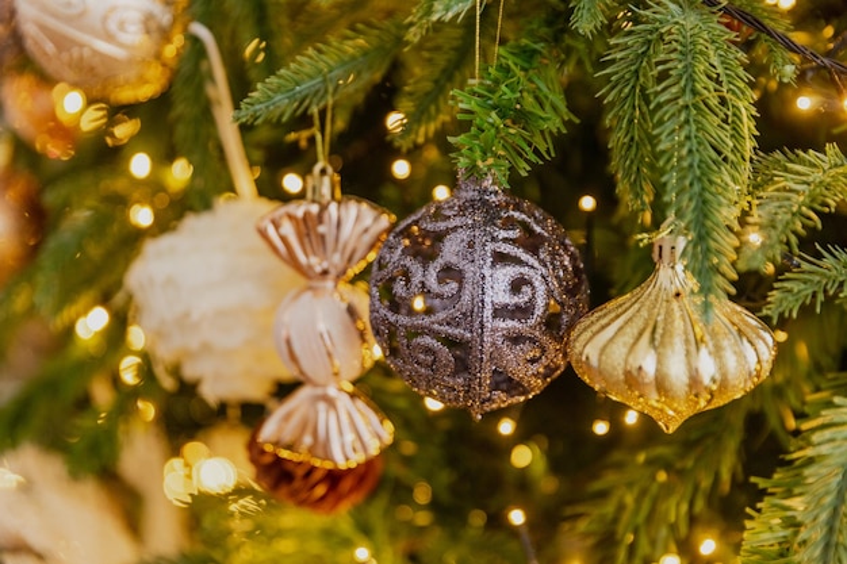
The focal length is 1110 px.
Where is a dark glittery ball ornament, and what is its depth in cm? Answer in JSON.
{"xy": [476, 298], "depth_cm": 38.4}
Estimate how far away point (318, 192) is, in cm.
45.3
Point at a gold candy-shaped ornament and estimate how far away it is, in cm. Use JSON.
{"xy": [324, 329], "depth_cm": 45.7}
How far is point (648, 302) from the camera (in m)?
0.380
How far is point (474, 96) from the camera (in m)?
0.366
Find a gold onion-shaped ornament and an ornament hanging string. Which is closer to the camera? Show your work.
Gold onion-shaped ornament: pixel (671, 345), depth ~ 36.9 cm
Ornament hanging string: pixel (225, 115), depth ~ 51.4 cm
Depths: 36.9 < 51.4
Closer to the camera: gold onion-shaped ornament
